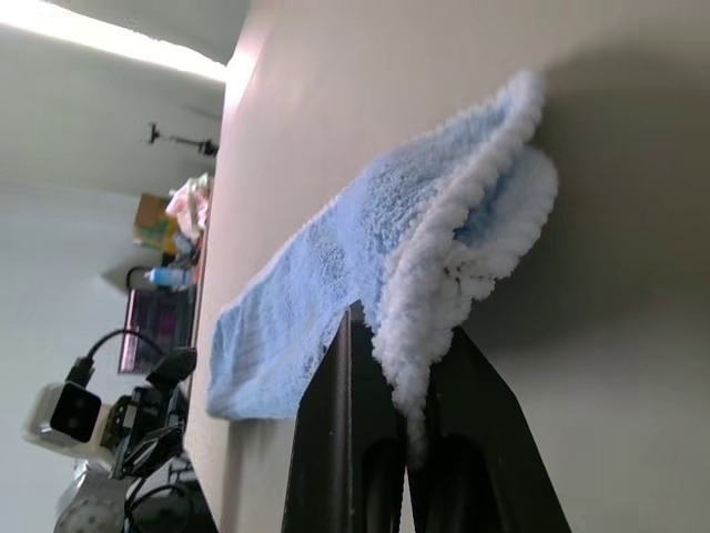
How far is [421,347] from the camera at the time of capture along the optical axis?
0.214 feet

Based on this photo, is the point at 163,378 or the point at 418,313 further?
the point at 163,378

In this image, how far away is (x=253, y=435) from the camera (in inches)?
14.80

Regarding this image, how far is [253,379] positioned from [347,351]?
9.05 inches

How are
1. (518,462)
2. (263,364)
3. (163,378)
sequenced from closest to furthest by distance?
1. (518,462)
2. (263,364)
3. (163,378)

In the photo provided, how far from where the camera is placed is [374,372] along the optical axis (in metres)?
0.063

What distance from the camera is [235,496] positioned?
0.410 meters

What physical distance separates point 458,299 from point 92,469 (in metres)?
0.458

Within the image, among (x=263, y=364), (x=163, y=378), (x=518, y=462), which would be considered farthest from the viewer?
(x=163, y=378)

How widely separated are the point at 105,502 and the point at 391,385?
0.461 metres

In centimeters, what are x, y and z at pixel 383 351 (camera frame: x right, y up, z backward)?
(0.5, -1.3, -6.6)

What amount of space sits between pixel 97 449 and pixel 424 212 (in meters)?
0.393

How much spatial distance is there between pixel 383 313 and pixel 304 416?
0.065 feet

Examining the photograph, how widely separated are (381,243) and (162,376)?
0.369 m

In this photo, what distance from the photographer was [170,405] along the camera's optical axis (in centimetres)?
38.8

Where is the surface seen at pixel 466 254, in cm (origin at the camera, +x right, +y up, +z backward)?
(2.0, 0.2, -7.4)

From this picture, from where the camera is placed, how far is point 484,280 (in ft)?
0.244

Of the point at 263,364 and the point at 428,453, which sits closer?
the point at 428,453

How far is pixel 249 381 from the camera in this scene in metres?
0.287

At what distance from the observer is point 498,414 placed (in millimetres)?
59

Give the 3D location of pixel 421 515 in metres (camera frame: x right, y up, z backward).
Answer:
(0.010, -0.036, -0.062)

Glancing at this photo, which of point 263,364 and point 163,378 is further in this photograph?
point 163,378

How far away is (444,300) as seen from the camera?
0.070m
